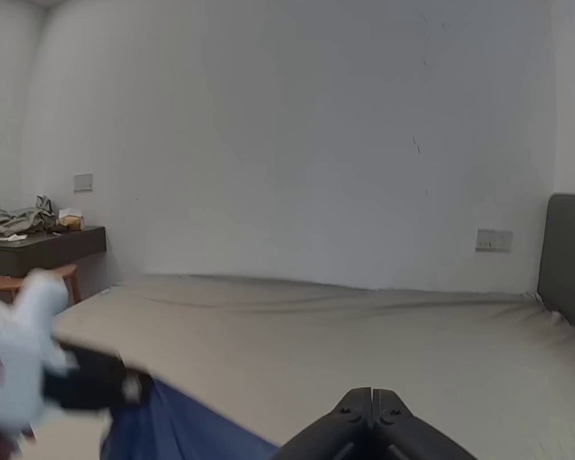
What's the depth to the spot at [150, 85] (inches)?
Maybe 60.4 in.
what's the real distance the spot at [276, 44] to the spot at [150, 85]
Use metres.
Straight line: 0.685 m.
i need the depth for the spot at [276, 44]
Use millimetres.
Close to 1364 mm.
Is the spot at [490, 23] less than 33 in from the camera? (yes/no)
No.
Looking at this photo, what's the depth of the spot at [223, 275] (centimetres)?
About 155.0 cm from the camera.
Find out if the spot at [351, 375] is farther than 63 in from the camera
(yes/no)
No.
